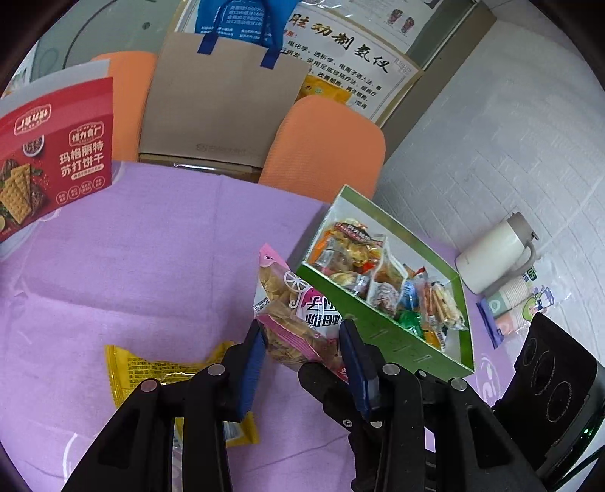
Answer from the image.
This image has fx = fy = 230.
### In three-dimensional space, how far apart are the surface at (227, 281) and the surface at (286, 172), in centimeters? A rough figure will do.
42

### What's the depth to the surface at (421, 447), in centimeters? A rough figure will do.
4

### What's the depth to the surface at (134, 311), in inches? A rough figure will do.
6

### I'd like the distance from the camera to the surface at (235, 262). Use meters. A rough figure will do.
0.25

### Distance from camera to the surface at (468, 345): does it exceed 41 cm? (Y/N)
N

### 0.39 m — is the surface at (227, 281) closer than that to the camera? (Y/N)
Y

